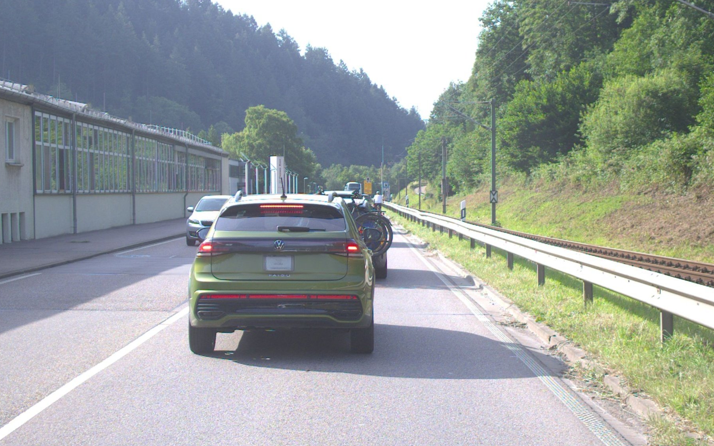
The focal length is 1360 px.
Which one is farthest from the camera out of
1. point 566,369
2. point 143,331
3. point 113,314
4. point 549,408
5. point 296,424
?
point 113,314

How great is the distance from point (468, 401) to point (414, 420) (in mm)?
1042

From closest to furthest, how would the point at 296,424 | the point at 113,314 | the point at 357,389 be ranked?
the point at 296,424
the point at 357,389
the point at 113,314

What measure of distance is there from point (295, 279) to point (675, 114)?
6515 centimetres

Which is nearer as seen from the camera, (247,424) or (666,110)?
(247,424)

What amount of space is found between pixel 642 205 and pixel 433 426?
52.9m

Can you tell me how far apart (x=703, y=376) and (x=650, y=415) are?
3.38ft

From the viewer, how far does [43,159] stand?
3955 centimetres

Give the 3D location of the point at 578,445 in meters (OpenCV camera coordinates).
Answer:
(1.38, 1.38, 8.50)

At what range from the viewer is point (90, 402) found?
393 inches

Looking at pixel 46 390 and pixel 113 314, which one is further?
pixel 113 314

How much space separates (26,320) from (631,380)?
8334 millimetres

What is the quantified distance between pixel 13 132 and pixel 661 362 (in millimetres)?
27909

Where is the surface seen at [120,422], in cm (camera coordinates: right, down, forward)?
(-160, 134, 916)

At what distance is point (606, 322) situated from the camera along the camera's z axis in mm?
14683

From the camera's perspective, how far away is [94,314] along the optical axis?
56.5 ft

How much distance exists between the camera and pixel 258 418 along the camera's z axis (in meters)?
9.28

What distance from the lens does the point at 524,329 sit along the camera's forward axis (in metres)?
15.9

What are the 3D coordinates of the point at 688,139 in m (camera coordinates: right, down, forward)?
(15.73, -3.92, 64.54)

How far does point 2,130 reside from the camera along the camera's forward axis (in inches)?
1392

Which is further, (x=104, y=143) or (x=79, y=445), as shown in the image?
(x=104, y=143)

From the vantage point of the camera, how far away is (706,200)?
54490 millimetres

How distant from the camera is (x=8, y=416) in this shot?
9.37 m
